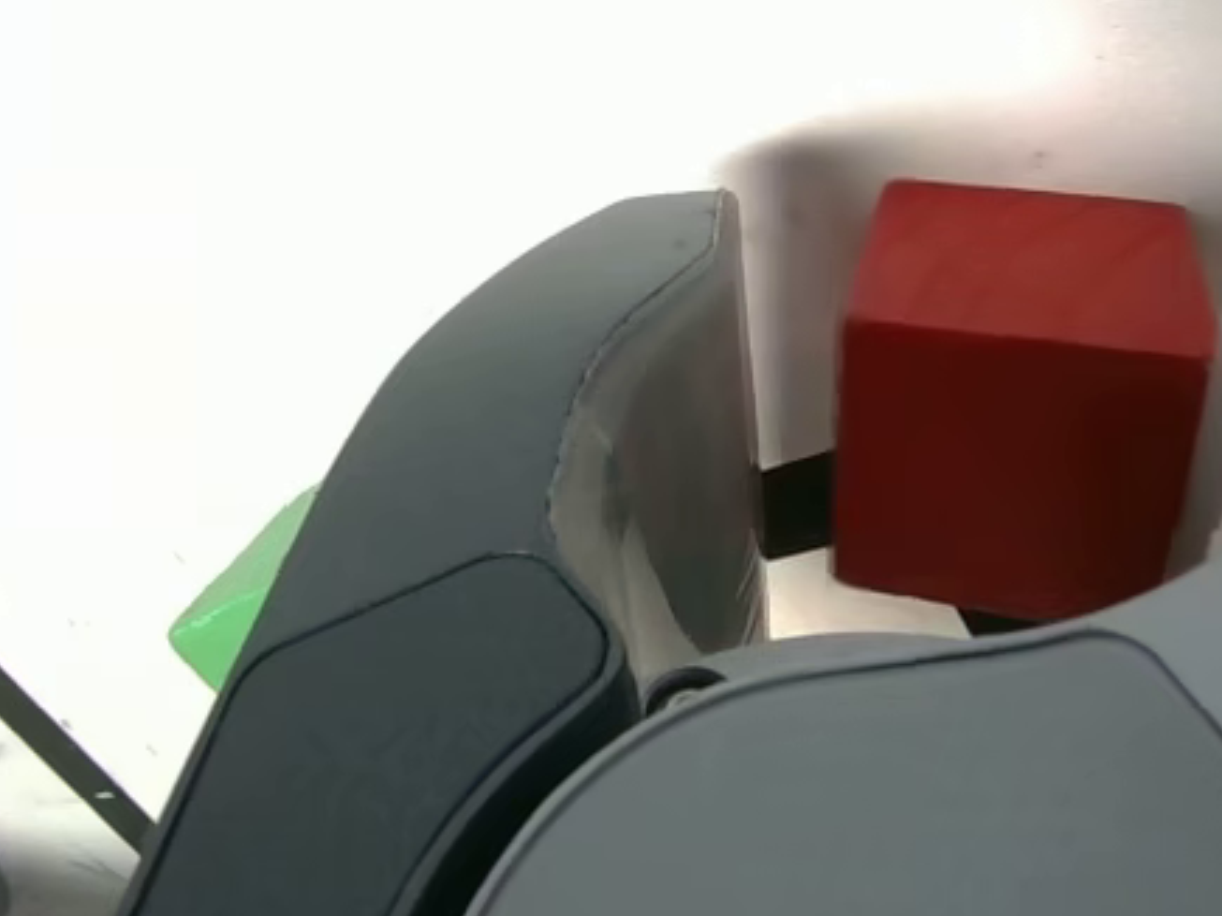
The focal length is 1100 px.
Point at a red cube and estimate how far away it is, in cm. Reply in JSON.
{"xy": [1026, 330], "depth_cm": 11.7}
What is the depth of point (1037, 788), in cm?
5.4
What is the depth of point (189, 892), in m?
0.059
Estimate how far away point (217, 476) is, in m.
0.226
